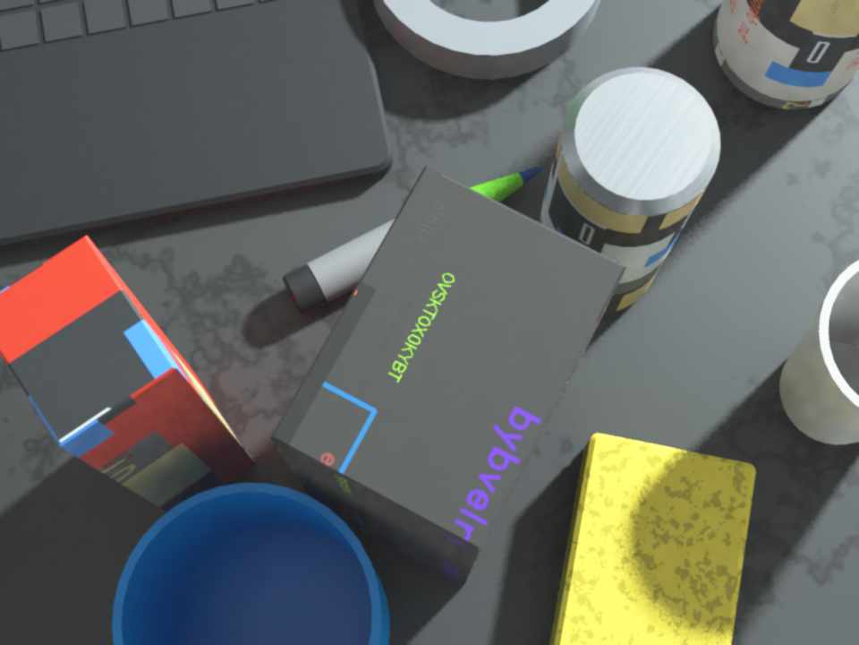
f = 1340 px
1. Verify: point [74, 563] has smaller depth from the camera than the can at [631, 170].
No
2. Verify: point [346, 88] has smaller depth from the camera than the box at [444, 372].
No
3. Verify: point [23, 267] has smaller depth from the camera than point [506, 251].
No
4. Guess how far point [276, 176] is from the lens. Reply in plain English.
56.8cm from the camera.
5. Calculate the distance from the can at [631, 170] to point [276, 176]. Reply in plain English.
My estimate is 18.4cm.
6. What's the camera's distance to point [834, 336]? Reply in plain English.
Roughly 55.2cm.
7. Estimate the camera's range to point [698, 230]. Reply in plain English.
Maybe 57.5cm.
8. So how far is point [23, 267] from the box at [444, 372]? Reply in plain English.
About 25.5cm apart.
